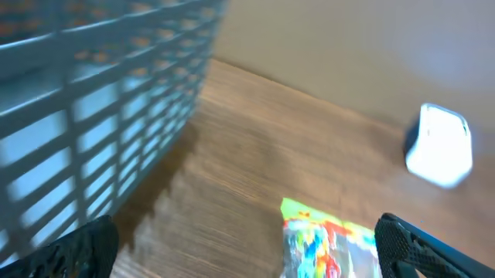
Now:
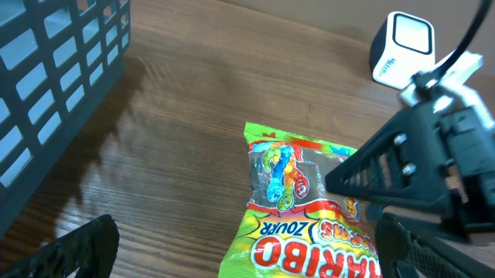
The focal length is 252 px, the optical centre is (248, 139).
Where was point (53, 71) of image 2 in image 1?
[145, 141]
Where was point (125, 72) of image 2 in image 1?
[183, 135]
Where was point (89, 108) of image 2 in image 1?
[152, 165]
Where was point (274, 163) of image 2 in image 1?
[308, 244]
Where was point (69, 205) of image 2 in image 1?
[124, 251]
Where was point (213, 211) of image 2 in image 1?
out of view
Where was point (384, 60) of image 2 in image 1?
[416, 151]
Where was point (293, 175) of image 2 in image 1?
[325, 260]
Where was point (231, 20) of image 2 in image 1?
[276, 98]
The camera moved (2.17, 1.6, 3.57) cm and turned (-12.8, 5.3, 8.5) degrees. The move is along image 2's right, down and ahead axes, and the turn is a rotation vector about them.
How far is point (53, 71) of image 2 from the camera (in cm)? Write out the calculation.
Same point in image 1: (145, 141)
Lens distortion: small
With the camera's turn undone = (145, 141) rotated by (12.8, -5.3, -8.5) degrees = (112, 101)
Disparity in x = 112 - 53 = 59 px
Pixels from centre = 112 - 248 = -136 px
Depth = (focal length * move right - pixels from centre * move ahead) / disparity = (252 * 2.17 - (-136) * 3.57) / 59 = (546.84 - (-485.52)) / 59 = 1032.36 / 59 = 17.5 cm
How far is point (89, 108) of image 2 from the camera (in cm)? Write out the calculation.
Same point in image 1: (152, 165)
Lens distortion: small
With the camera's turn undone = (152, 165) rotated by (12.8, -5.3, -8.5) degrees = (126, 125)
Disparity in x = 126 - 89 = 37 px
Pixels from centre = 126 - 248 = -122 px
Depth = (focal length * move right - pixels from centre * move ahead) / disparity = (252 * 2.17 - (-122) * 3.57) / 37 = (546.84 - (-435.54)) / 37 = 982.38 / 37 = 26.6 cm
